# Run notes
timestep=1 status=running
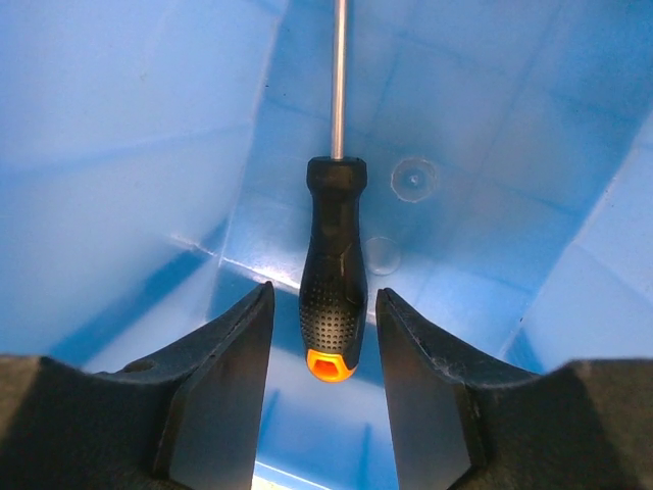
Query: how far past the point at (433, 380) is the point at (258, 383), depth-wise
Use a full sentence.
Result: The depth of the point at (258, 383) minus the depth of the point at (433, 380) comes out to 0.050 metres.
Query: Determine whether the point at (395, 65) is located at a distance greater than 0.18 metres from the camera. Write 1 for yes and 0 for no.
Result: 0
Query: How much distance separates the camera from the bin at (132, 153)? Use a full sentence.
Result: The distance from the camera to the bin at (132, 153) is 0.086 metres.
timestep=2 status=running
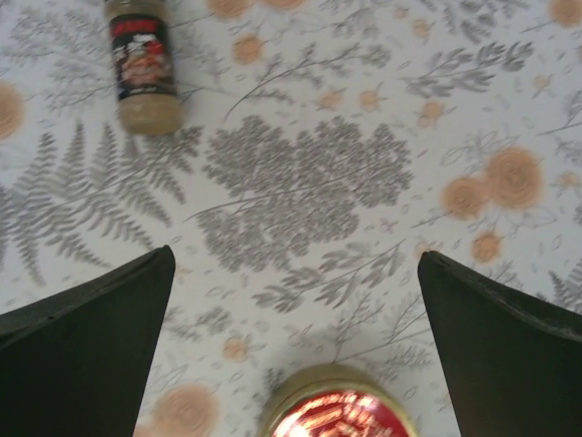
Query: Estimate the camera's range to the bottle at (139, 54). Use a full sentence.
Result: The depth of the bottle at (139, 54) is 0.231 metres.
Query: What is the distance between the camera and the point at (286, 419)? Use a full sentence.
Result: The point at (286, 419) is at a depth of 0.225 metres.
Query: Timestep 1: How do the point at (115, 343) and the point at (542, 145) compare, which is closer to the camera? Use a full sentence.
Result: Of the two, the point at (115, 343) and the point at (542, 145), the one nearest the camera is the point at (115, 343).
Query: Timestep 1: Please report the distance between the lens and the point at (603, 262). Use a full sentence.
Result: Seen from the camera, the point at (603, 262) lies at a depth of 0.131 metres.
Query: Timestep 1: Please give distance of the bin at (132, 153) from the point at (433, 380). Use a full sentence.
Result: Measured in 3D, the distance from the bin at (132, 153) to the point at (433, 380) is 0.076 metres.
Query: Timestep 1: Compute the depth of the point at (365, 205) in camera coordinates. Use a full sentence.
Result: The distance between the camera and the point at (365, 205) comes out to 0.155 metres.
